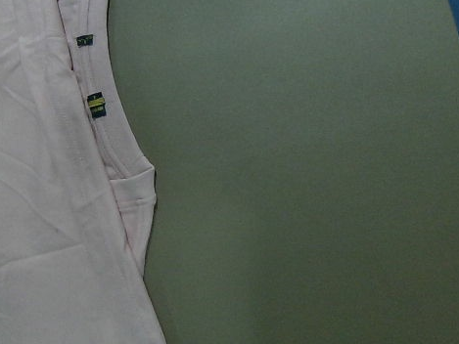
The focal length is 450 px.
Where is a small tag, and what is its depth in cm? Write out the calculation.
Pixel: (95, 100)
Endpoints: (93, 93), (101, 117)
Size in pixels = √((101 - 93)² + (117 - 93)²) = 25 px
True size ≈ 1.8 cm
Distance = focal length × true size / size in pixels = 450 × 1.8 / 25 = 32.4 cm
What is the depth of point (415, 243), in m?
0.277
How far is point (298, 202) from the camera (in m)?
0.295
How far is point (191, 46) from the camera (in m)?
0.319
